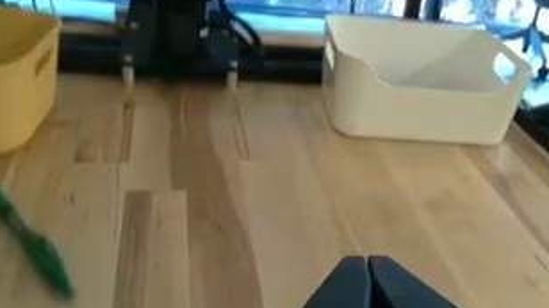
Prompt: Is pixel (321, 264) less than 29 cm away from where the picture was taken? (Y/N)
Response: N

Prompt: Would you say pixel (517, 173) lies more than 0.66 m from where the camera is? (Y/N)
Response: N

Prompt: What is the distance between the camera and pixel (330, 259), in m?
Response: Pixel (330, 259) sits about 0.391 m away.

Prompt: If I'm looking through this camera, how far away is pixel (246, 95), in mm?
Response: Roughly 611 mm.

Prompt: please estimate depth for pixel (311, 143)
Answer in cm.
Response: The depth is 53.6 cm.

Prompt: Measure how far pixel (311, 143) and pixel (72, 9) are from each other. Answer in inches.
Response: About 16.2 in.

